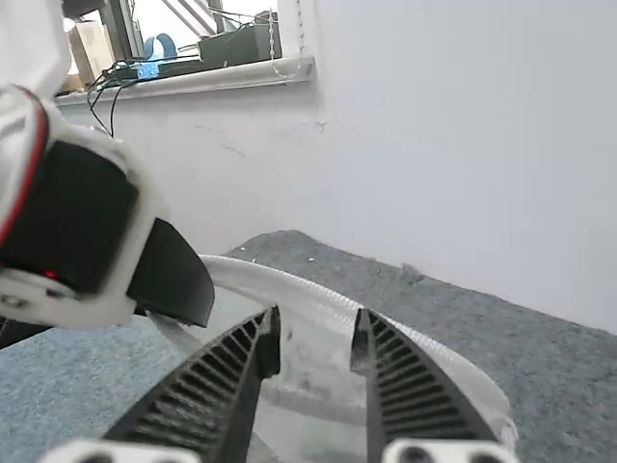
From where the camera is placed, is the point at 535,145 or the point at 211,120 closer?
the point at 535,145

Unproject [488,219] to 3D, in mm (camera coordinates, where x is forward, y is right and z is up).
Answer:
(476, 186, 14)

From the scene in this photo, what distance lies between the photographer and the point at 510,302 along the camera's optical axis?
1.596 ft

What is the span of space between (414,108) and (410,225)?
0.145 meters

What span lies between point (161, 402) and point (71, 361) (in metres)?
0.467

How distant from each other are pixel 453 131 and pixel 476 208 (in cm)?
8.8

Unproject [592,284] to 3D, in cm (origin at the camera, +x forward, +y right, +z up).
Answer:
(42.1, 26.5, -5.0)

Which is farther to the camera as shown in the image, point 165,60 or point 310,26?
point 165,60

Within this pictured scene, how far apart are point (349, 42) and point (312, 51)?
0.205ft

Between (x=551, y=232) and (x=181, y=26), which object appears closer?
(x=551, y=232)

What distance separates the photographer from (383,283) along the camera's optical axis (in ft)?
1.823

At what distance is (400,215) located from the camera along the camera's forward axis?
0.560 meters

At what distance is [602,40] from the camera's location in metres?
0.348

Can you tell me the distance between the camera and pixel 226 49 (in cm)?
68.6

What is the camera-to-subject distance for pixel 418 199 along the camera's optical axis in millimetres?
532

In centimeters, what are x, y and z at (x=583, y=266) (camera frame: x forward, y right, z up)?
(42.1, 25.7, -3.4)

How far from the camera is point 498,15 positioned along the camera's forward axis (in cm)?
39.8

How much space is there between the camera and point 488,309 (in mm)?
481

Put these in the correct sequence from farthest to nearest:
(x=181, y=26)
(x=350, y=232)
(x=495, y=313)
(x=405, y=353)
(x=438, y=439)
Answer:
(x=181, y=26)
(x=350, y=232)
(x=495, y=313)
(x=405, y=353)
(x=438, y=439)

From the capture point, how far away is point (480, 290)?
0.511 meters

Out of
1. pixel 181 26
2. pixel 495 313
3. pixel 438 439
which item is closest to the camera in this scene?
pixel 438 439

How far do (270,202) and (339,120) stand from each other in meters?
0.226

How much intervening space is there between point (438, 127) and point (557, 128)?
12.2 centimetres
